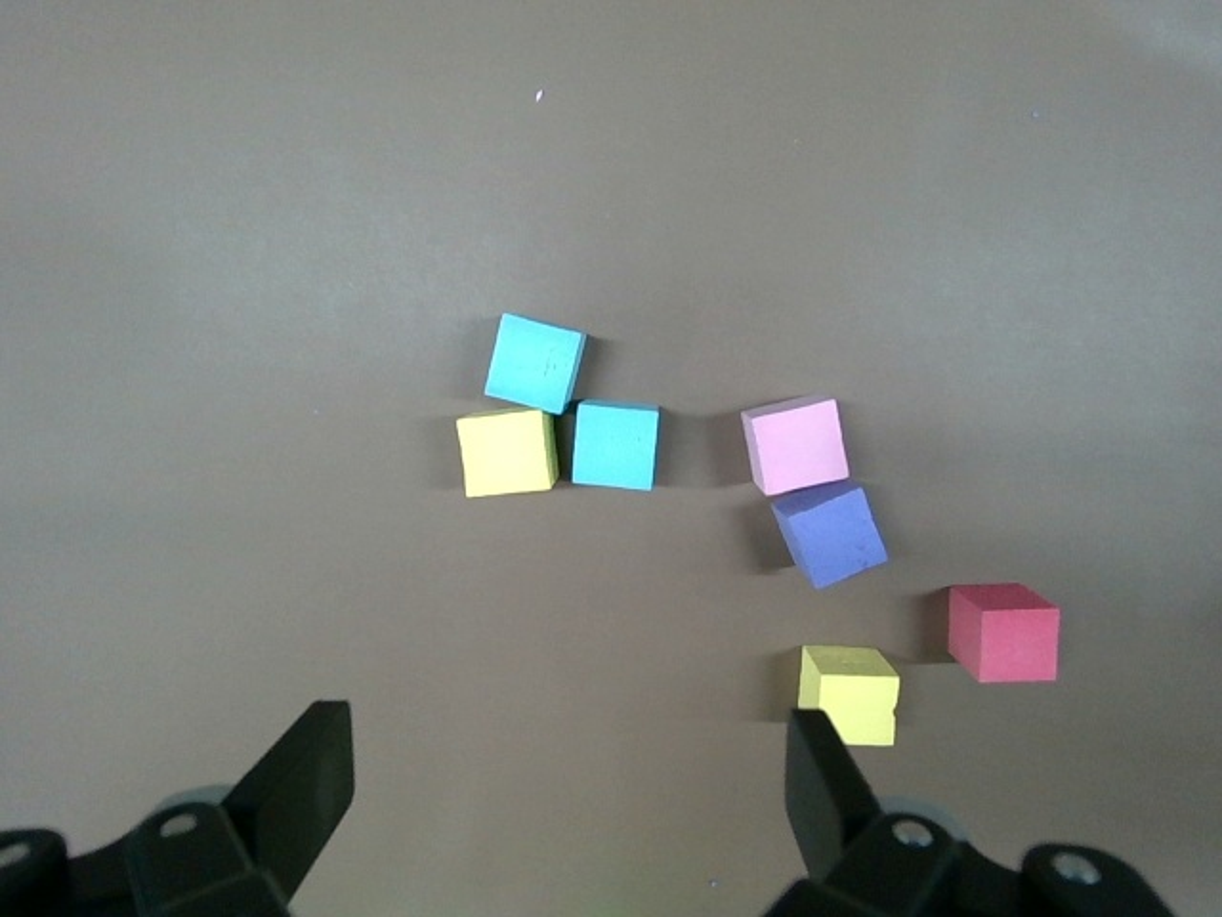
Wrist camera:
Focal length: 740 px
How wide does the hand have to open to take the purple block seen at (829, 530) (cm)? 6.5 centimetres.
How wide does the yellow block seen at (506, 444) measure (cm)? 6.8 centimetres.
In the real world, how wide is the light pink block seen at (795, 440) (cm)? 6.8 centimetres.
